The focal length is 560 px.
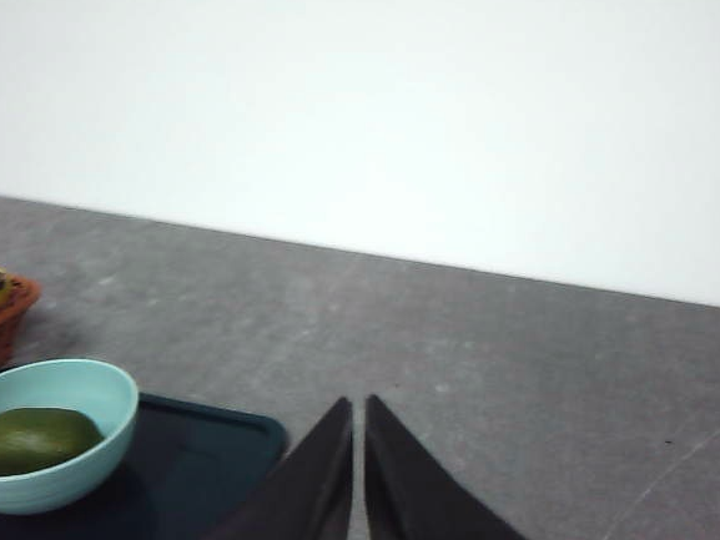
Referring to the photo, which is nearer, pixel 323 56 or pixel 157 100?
pixel 323 56

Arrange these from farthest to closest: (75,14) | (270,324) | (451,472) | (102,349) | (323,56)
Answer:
(75,14) > (323,56) > (270,324) > (102,349) > (451,472)

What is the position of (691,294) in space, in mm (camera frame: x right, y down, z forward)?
(399, 30, 683)

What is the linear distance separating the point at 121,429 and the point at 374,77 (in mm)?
497

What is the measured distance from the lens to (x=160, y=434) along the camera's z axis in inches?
16.85

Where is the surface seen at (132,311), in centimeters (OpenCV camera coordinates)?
(-24.1, 4.4, 59.6)

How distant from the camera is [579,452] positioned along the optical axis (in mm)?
440

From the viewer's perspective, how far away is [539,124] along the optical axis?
2.145 ft

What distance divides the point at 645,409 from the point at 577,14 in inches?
16.08

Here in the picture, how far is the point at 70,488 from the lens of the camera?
1.087 ft

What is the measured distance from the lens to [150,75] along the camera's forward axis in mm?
753

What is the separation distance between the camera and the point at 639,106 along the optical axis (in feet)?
2.044

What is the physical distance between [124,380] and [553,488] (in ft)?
1.032

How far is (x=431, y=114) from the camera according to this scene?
2.232 ft

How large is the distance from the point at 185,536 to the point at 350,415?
29.1 centimetres

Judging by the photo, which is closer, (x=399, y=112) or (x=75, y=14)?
(x=399, y=112)

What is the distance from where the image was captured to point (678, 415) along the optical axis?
0.488 m
